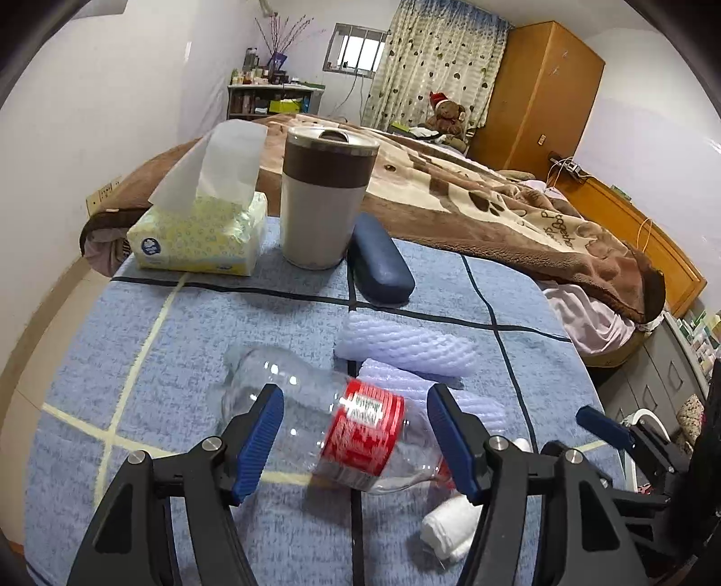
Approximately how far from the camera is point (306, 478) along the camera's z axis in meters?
0.14

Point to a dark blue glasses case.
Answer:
[379,262]

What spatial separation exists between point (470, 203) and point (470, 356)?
0.69 meters

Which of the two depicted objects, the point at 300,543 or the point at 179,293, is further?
the point at 179,293

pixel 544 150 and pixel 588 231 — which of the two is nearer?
pixel 588 231

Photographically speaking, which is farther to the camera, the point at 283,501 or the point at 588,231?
the point at 588,231

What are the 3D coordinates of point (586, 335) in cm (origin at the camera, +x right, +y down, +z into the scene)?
(57.7, 4.9, 52.1)

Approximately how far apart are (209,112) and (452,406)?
2.21 meters

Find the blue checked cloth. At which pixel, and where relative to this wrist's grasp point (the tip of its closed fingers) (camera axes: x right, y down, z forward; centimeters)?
(180, 361), offset (-12.8, -0.2, 4.0)

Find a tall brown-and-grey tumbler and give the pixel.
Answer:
(322, 199)

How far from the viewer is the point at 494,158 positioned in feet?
5.52

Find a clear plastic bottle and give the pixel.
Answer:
(361, 433)

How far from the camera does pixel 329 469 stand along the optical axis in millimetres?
115

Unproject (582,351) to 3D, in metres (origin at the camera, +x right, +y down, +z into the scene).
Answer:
(0.574, 0.091, 0.532)

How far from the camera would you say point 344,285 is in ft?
0.87

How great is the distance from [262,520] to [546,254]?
2.180ft

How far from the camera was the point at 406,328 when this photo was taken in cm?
20.0

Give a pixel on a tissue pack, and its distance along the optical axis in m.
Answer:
(198, 235), 0.206 m

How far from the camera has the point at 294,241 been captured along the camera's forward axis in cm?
25.5

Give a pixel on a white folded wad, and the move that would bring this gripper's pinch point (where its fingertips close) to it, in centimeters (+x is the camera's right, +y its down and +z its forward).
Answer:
[446, 528], offset (4.7, 7.7, -2.2)

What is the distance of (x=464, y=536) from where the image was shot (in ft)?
0.35

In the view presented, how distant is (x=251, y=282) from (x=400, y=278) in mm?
141

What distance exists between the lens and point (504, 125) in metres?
1.51
